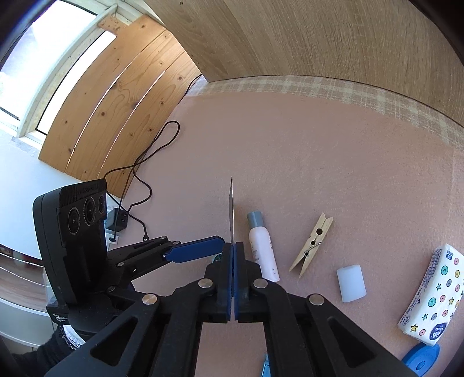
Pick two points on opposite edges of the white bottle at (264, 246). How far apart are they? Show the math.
True span ≈ 1.9 cm
Opposite edges: (251, 249), (272, 245)
Span in pixels = √((272 − 251)² + (249 − 245)²) = 21 px
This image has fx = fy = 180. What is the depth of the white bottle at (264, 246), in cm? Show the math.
Depth = focal length × true span / span in pixels = 180 × 1.9 / 21 = 16.3 cm
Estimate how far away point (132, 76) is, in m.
0.303
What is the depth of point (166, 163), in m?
0.332
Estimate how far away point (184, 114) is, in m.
0.362
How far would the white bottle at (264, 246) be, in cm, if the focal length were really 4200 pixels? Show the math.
Depth = focal length × true span / span in pixels = 4200 × 1.9 / 21 = 380.0 cm
